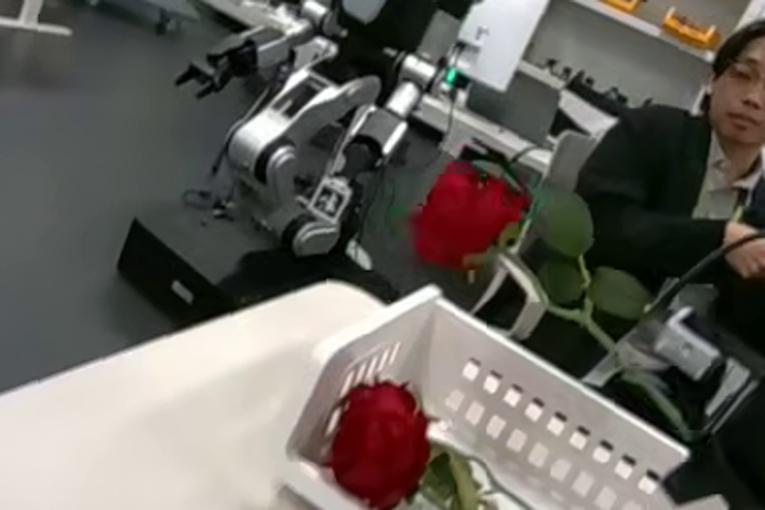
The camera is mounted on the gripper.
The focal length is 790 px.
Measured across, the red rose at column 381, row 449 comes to 7.6 centimetres.
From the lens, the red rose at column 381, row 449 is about 57.3 centimetres away.
